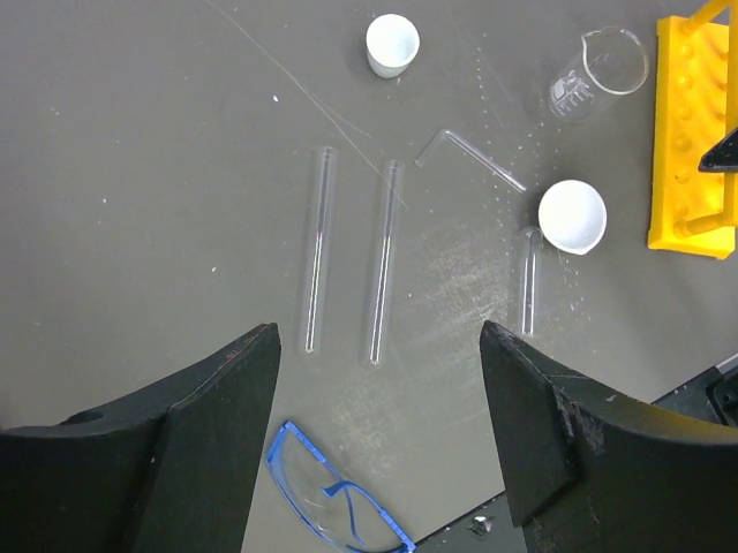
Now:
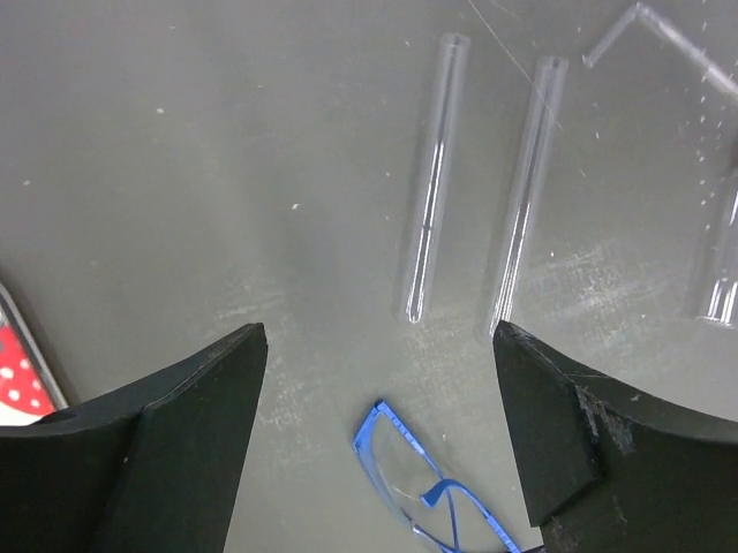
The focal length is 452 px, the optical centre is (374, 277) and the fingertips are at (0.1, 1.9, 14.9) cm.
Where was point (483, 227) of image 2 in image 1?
[357, 278]
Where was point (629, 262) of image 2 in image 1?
[464, 297]
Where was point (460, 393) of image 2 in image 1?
[351, 409]
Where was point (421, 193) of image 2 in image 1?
[310, 255]
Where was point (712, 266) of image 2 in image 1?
[519, 297]
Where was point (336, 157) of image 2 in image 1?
[245, 231]
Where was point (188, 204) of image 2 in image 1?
[126, 270]
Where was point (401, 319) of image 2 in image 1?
[301, 353]
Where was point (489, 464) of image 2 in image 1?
[379, 468]
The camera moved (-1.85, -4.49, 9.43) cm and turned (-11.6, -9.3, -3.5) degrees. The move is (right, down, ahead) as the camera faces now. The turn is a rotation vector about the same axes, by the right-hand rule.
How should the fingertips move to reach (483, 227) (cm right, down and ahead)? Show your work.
In image 1: (357, 278)
Lens distortion: small
Corrected for the turn = (357, 278) rotated by (11.6, 9.3, 3.5) degrees = (434, 186)
Disparity in x = 434 - 483 = -49 px
Pixels from centre = 434 - 374 = 60 px
Depth = (focal length * move right - pixels from centre * move ahead) / disparity = (452 * (-1.85) - 60 * 9.43) / (-49) = (-836.2 - 565.8) / (-49) = -1402 / (-49) = 28.6 cm
Right of the camera = (x - centre x) * depth / focal length = (483 - 374) * 28.6 / 452 = 6.9 cm
Down from the camera = (y - centre y) * depth / focal length = (227 - 277) * 28.6 / 452 = -3.2 cm
Offset = (right, down, depth) - fingertips = (6.9, -3.2, 28.6) - (0.1, 1.9, 14.9) = (6.8, -5.1, 13.7) cm
Between the fingers? no
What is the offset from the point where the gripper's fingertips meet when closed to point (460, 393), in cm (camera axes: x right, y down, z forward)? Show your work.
In image 1: (351, 409)
Lens distortion: small
Corrected for the turn = (351, 409) rotated by (11.6, 9.3, 3.5) degrees = (419, 315)
Disparity in y = 315 - 393 = -78 px
Pixels from centre = 315 - 277 = 38 px
Depth = (focal length * move down - pixels from centre * move ahead) / disparity = (452 * (-4.49) - 38 * 9.43) / (-78) = (-2029.48 - 358.34) / (-78) = -2387.82 / (-78) = 30.6 cm
Right of the camera = (x - centre x) * depth / focal length = (460 - 374) * 30.6 / 452 = 5.8 cm
Down from the camera = (y - centre y) * depth / focal length = (393 - 277) * 30.6 / 452 = 7.9 cm
Offset = (right, down, depth) - fingertips = (5.8, 7.9, 30.6) - (0.1, 1.9, 14.9) = (5.7, 6.0, 15.7) cm
Between the fingers? no
